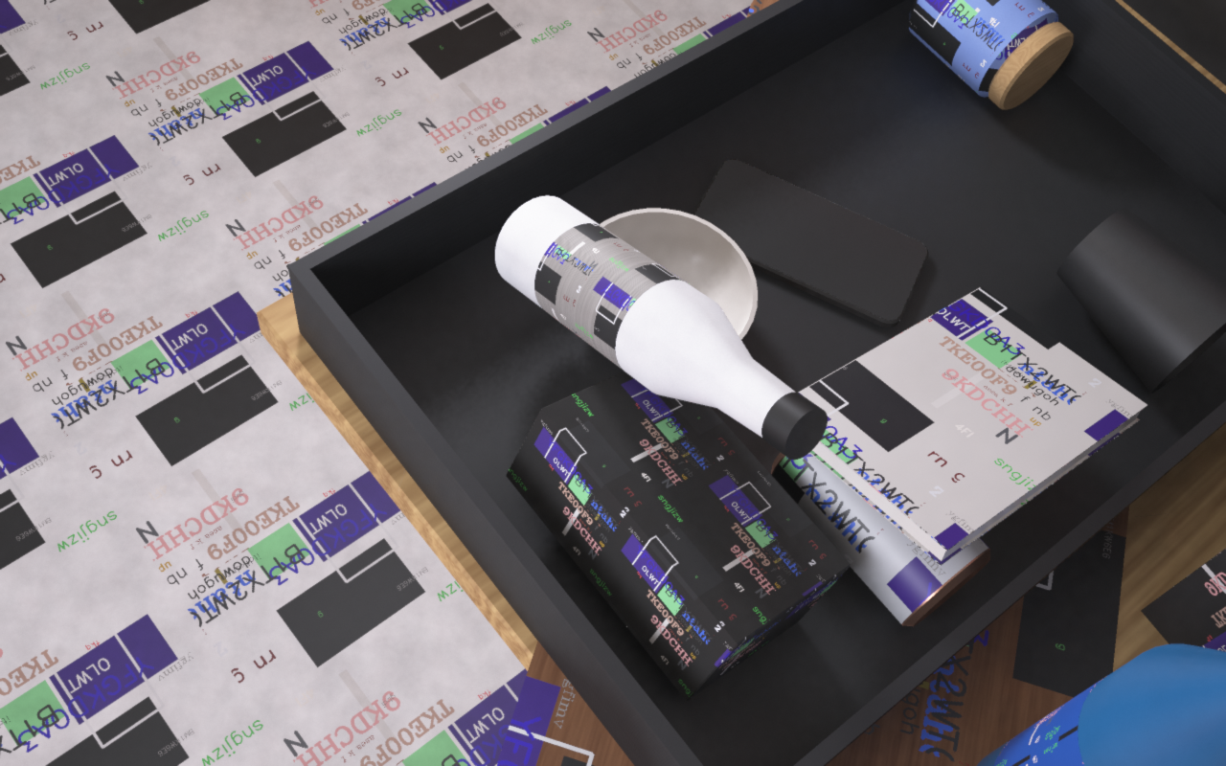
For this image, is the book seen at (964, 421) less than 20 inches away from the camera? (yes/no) No.
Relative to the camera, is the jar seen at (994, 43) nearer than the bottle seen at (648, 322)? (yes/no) No.
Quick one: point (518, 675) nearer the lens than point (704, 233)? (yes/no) No.
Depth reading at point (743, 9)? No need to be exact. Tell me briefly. Estimated at 91 inches.
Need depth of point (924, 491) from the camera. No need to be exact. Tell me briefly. It's about 28 inches away.
